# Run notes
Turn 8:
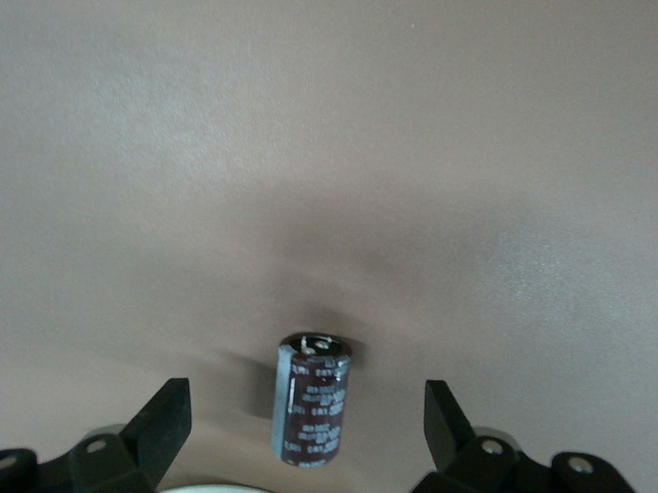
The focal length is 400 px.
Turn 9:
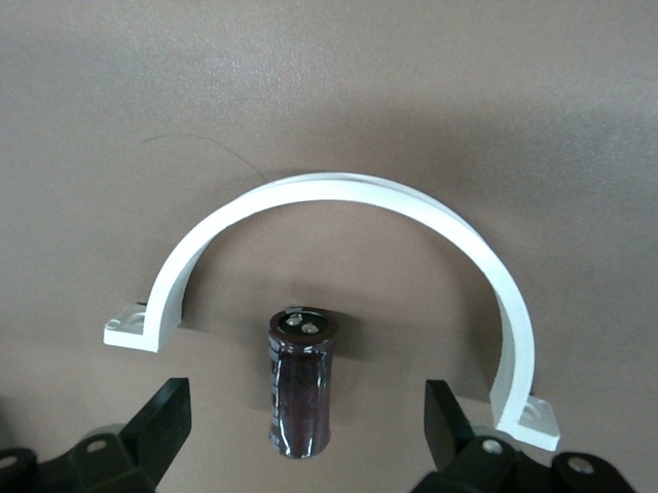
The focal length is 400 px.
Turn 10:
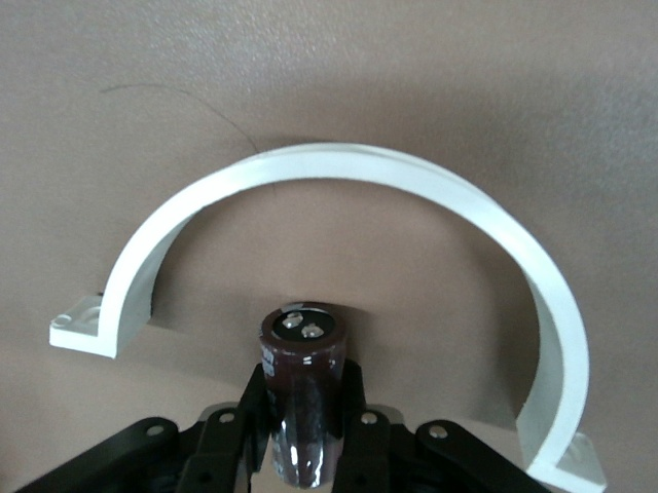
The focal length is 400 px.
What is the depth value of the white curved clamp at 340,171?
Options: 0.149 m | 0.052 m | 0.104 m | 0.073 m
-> 0.104 m
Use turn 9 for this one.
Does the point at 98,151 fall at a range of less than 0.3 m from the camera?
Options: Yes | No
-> Yes
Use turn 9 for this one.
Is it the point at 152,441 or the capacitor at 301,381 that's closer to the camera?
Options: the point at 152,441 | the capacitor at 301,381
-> the point at 152,441
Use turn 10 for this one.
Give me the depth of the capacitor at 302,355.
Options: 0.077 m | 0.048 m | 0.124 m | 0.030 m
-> 0.124 m
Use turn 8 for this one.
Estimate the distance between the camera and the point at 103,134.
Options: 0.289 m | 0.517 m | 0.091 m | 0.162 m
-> 0.162 m
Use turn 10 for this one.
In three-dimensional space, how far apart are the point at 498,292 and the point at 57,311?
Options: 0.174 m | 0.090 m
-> 0.174 m
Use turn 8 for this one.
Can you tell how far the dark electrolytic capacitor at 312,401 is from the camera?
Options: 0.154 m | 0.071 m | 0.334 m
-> 0.154 m
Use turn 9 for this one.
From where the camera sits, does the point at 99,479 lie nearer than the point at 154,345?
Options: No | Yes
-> Yes
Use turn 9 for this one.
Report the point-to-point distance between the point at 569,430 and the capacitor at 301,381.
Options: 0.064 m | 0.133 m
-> 0.133 m
